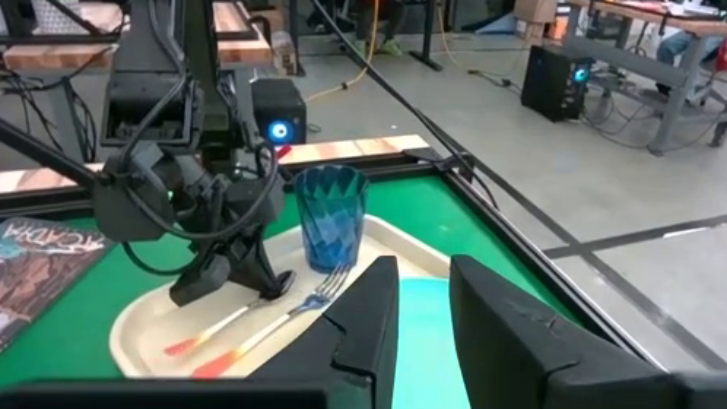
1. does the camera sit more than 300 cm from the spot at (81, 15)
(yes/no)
no
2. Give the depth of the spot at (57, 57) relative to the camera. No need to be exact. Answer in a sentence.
In this image, the depth of the spot at (57, 57) is roughly 153 cm.
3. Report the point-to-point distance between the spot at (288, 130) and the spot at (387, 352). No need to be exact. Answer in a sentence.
The distance separating the spot at (288, 130) and the spot at (387, 352) is roughly 216 cm.
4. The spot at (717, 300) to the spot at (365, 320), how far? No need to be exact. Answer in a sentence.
The distance from the spot at (717, 300) to the spot at (365, 320) is 233 cm.
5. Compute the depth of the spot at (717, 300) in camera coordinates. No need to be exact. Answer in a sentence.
Along the camera's viewing axis, the spot at (717, 300) is 187 cm out.
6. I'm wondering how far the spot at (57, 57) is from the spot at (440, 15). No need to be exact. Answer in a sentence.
A straight line from the spot at (440, 15) to the spot at (57, 57) would be 443 cm long.
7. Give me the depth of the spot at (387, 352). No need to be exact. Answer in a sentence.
The range from the camera to the spot at (387, 352) is 7 cm.
